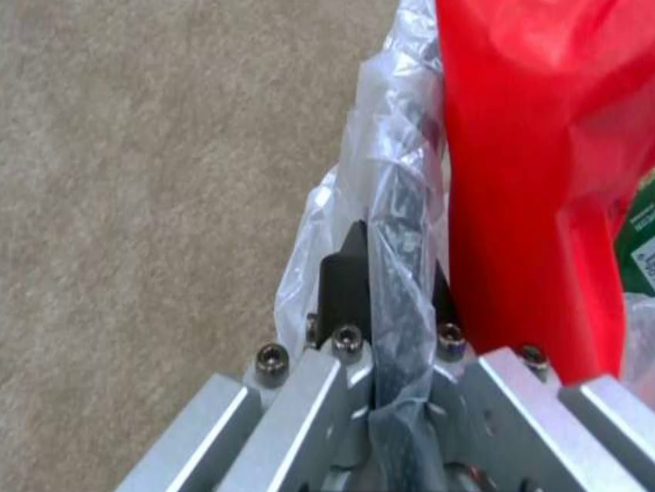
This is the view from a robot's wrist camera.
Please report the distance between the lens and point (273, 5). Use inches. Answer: Around 19 inches.
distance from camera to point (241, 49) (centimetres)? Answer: It's about 45 centimetres away.
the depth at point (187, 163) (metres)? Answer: The depth is 0.39 metres.
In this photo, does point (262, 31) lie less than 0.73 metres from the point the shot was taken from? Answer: yep
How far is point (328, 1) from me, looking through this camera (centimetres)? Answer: 50 centimetres from the camera.
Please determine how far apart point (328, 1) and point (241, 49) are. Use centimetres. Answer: 13 centimetres or so.
